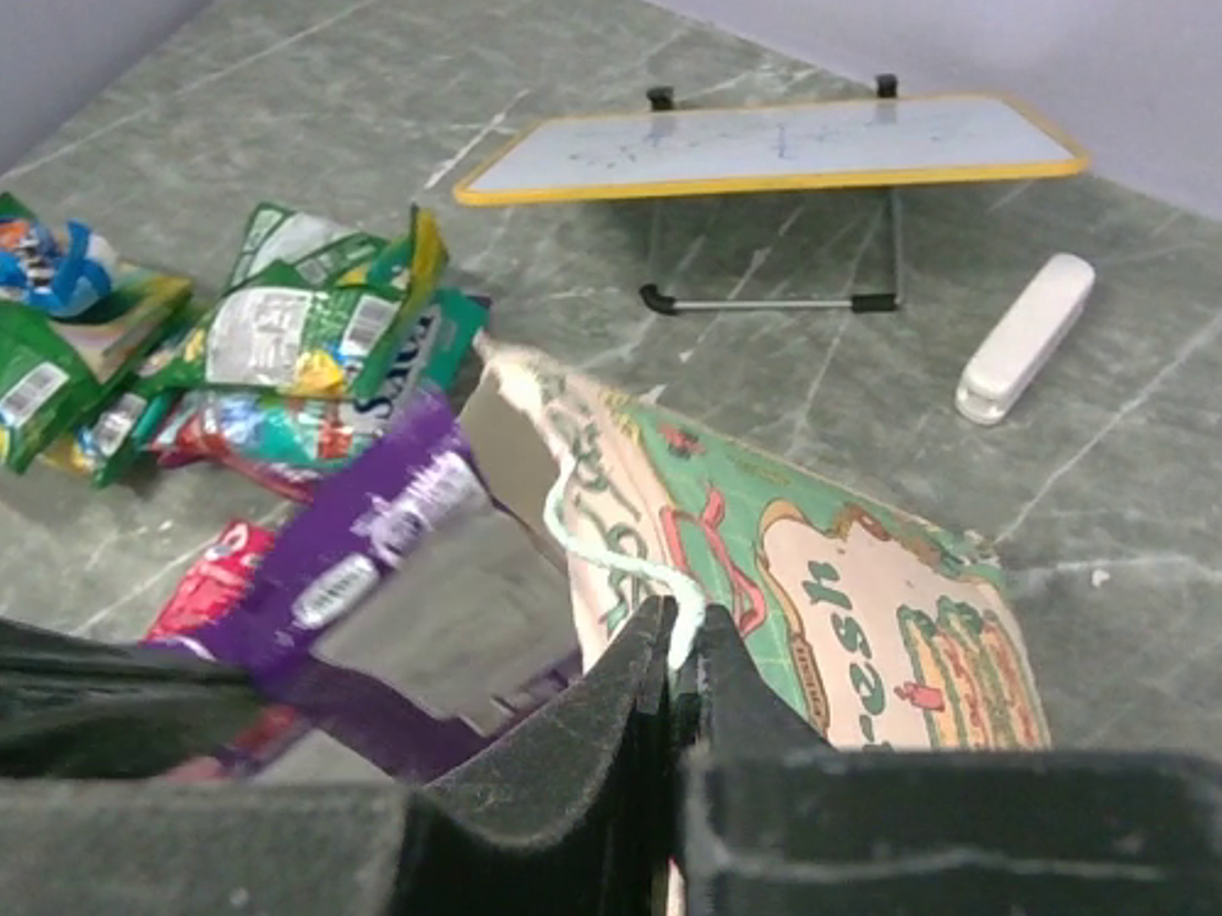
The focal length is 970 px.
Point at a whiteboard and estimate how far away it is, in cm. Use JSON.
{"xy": [931, 138], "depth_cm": 49.9}
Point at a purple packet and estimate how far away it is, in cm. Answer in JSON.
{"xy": [402, 615], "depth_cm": 24.0}
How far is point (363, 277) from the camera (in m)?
0.518
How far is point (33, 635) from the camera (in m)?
0.201
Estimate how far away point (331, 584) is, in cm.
22.8
